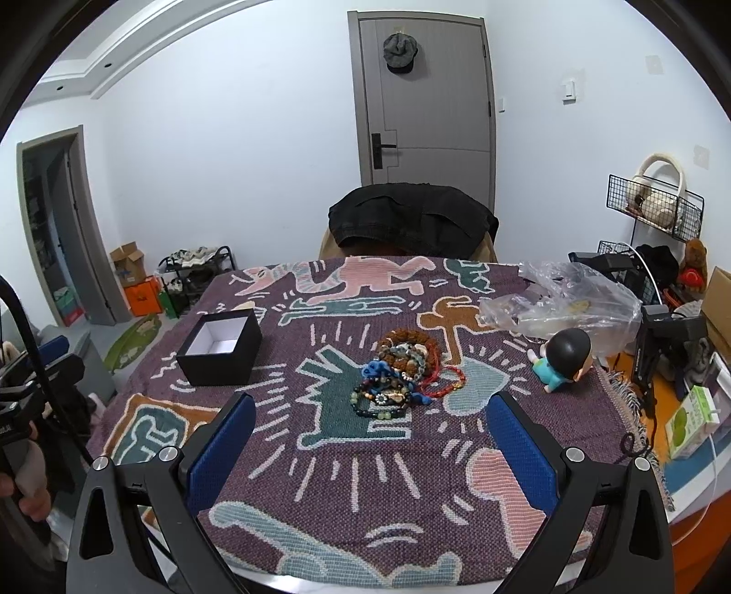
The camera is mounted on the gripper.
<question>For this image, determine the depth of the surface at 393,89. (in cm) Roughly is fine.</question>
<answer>Relative to the camera, the surface at 393,89 sits at a depth of 130 centimetres.</answer>
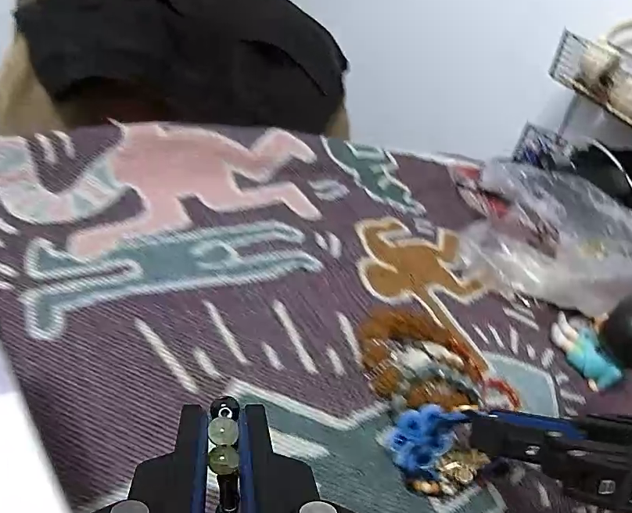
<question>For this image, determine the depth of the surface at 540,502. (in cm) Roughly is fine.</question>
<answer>Relative to the camera, the surface at 540,502 sits at a depth of 26 centimetres.</answer>
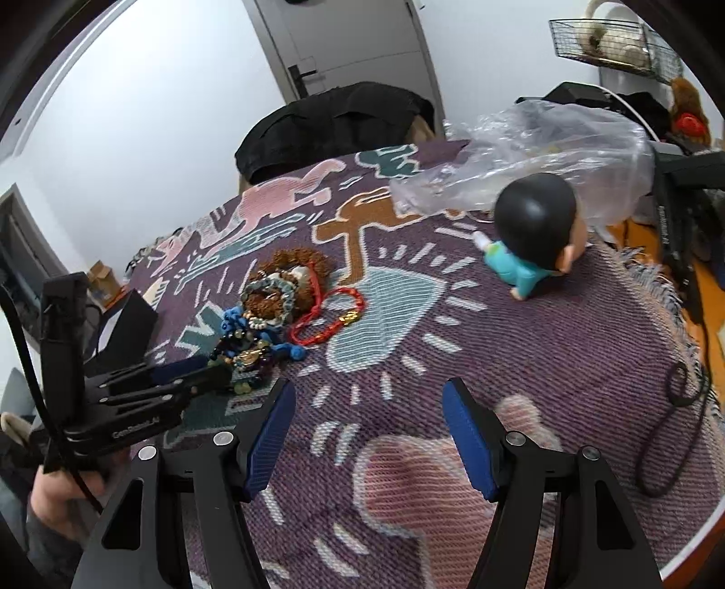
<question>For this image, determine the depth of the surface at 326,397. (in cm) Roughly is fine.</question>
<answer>Relative to the camera, the surface at 326,397 sits at a depth of 18 centimetres.</answer>
